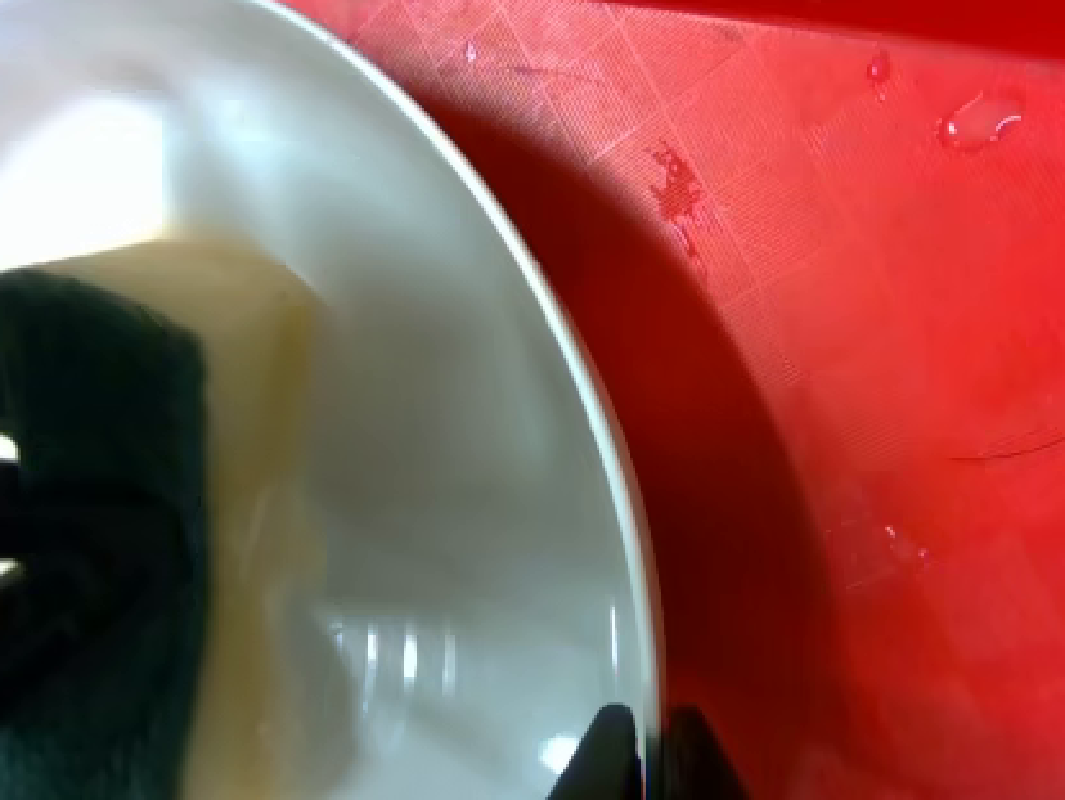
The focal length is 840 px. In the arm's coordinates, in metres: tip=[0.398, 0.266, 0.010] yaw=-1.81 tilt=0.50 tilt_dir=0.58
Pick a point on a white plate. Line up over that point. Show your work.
White plate: at (117, 109)
Where the gripper would land: (689, 695)
Gap right in the image: about -0.091 m
Gap up in the image: about 0.082 m
Image right, in the arm's axes = (cos(yaw), sin(yaw)) = (cos(-1.81), sin(-1.81)) = (-0.237, -0.972)
Image up, in the arm's axes = (-sin(yaw), cos(yaw)) = (0.972, -0.237)
Move = gap right * image right + gap up * image up = -0.091 * (-0.237, -0.972) + 0.082 * (0.972, -0.237) = (0.101, 0.069) m
Target = tip + move = (0.398, 0.266) + (0.101, 0.069) = (0.499, 0.335) m
Length of the move = sqrt(0.101^2 + 0.069^2) = 0.122 m
Lined up before moving (within 0.02 m)? 0.122 >= 0.02, so no
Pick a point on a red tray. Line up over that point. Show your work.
Red tray: at (1043, 376)
Where the gripper would land: (689, 695)
Gap right in the image: about 0.040 m
Gap up in the image: about 0.042 m
Image right, in the arm's axes = (cos(yaw), sin(yaw)) = (cos(-1.81), sin(-1.81)) = (-0.237, -0.972)
Image up, in the arm's axes = (-sin(yaw), cos(yaw)) = (0.972, -0.237)
Move = gap right * image right + gap up * image up = 0.040 * (-0.237, -0.972) + 0.042 * (0.972, -0.237) = (0.031, -0.049) m
Target = tip + move = (0.398, 0.266) + (0.031, -0.049) = (0.429, 0.217) m
Length of the move = sqrt(0.031^2 + (-0.049)^2) = 0.058 m
Lined up before moving (within 0.02 m)? 0.058 >= 0.02, so no
